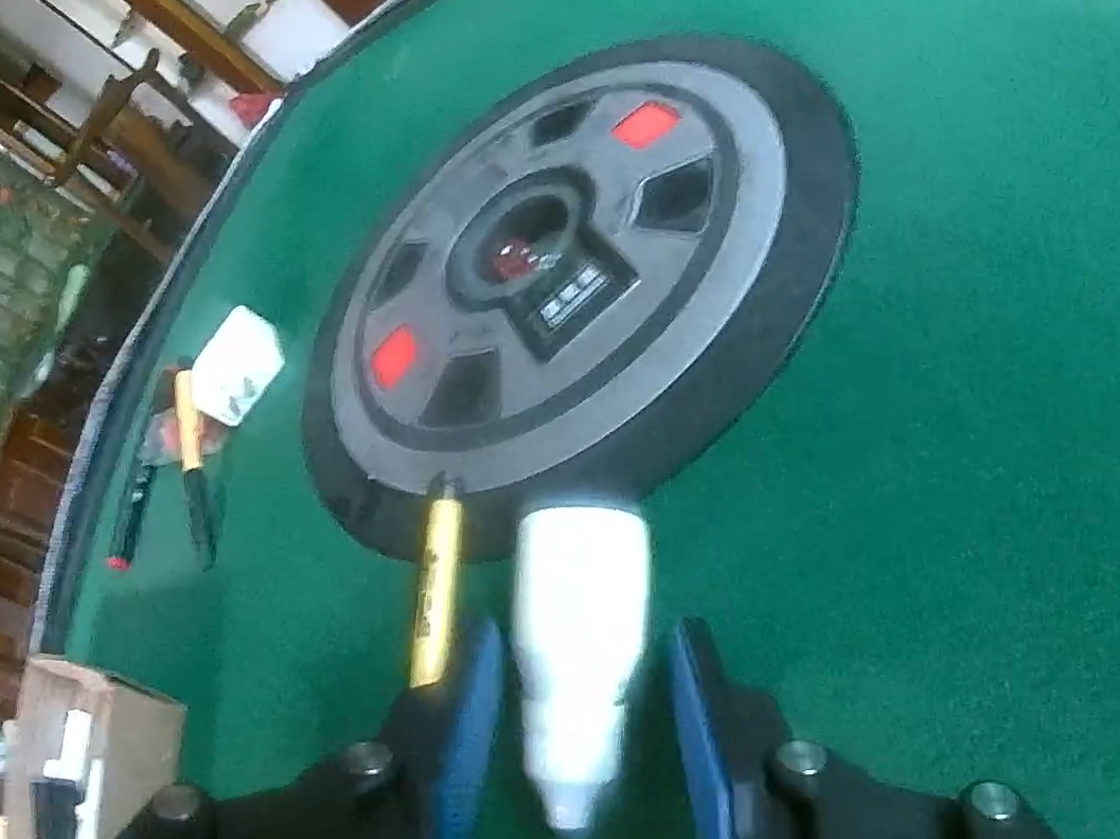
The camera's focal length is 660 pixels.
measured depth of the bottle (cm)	11.5
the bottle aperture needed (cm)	2.2
